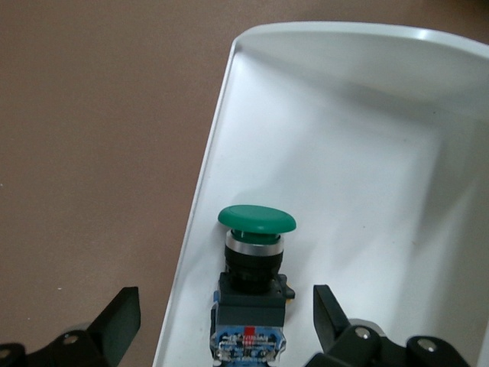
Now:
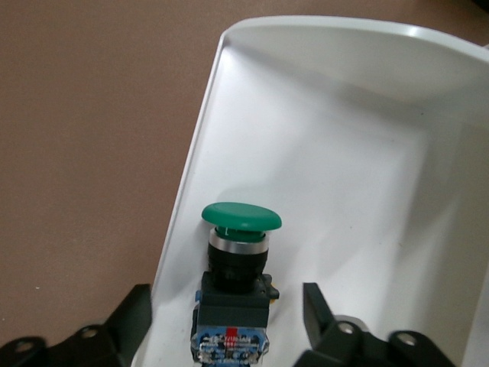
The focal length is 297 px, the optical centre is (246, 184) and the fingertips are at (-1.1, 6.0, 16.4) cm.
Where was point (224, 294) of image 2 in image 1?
[241, 294]
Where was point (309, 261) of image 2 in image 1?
[323, 261]
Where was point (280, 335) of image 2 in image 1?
[296, 333]
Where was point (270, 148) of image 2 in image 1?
[283, 151]
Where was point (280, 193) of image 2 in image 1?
[293, 194]
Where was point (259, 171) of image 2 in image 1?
[272, 173]
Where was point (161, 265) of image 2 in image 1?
[179, 267]
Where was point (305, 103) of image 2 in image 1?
[316, 106]
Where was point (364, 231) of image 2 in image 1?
[378, 230]
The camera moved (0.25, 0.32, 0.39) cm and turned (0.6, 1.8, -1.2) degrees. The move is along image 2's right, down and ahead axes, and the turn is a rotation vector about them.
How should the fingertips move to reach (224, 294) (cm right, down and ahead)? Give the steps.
Same point in image 1: (241, 294)
Lens distortion: small
With the camera's turn undone = (241, 294) rotated by (-0.6, -1.8, 1.2) degrees = (229, 297)
Parallax in x = 229 − 224 = 5 px, too small to triangulate
Estimated depth ≈ 13.9 cm
Right of the camera = (x − centre x) × depth / focal length = (224 − 246) × 13.9 / 297 = -1.0 cm
Down from the camera = (y − centre y) × depth / focal length = (294 − 184) × 13.9 / 297 = 5.1 cm
Offset = (right, down, depth) − fingertips = (-1.0, 5.1, 13.9) − (-1.1, 6.0, 16.4) = (0.1, -0.9, -2.5) cm
Would closing now pinch that exact spot? maybe
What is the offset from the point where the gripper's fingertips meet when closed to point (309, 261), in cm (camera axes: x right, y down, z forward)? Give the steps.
Same point in image 1: (323, 261)
Lens distortion: small
With the camera's turn undone = (323, 261) rotated by (-0.6, -1.8, 1.2) degrees = (312, 265)
Parallax in y = 265 − 261 = 4 px, too small to triangulate
Estimated depth ≈ 18.6 cm
Right of the camera = (x − centre x) × depth / focal length = (309 − 246) × 18.6 / 297 = 3.9 cm
Down from the camera = (y − centre y) × depth / focal length = (261 − 184) × 18.6 / 297 = 4.8 cm
Offset = (right, down, depth) − fingertips = (3.9, 4.8, 18.6) − (-1.1, 6.0, 16.4) = (5.0, -1.2, 2.2) cm
Would closing now pinch that exact spot? no
